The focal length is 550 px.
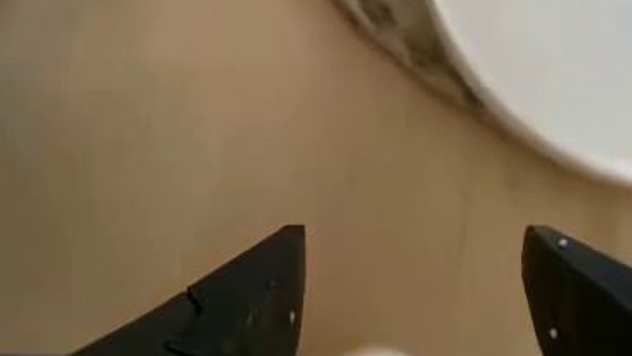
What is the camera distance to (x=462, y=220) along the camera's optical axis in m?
0.211

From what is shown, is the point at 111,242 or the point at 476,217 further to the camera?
the point at 476,217

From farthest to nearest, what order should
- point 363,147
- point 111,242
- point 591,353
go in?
point 363,147
point 111,242
point 591,353

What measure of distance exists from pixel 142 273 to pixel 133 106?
0.195ft

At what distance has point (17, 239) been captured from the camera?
0.187m

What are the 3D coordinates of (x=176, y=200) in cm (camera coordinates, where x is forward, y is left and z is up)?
(19.7, 4.9, -0.8)

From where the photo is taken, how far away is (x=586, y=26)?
0.228 meters

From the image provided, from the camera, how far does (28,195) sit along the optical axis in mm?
190

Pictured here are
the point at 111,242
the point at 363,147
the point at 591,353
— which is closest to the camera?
the point at 591,353

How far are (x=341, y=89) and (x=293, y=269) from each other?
0.442 feet

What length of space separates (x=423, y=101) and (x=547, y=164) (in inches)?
2.28

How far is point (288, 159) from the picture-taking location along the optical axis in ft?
0.676

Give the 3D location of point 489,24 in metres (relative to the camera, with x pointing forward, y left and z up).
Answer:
(0.216, -0.070, 0.062)

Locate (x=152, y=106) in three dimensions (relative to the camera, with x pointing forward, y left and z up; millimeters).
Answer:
(203, 59, 26)

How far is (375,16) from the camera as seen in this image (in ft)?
0.720

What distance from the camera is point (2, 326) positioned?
181 mm

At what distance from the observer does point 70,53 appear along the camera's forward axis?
0.202 meters

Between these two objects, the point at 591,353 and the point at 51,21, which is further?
the point at 51,21

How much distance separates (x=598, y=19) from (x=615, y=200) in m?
0.079

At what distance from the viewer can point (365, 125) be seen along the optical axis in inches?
8.40

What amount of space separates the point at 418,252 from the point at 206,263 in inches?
3.01

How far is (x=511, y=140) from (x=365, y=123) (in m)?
0.062

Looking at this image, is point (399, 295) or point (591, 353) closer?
point (591, 353)
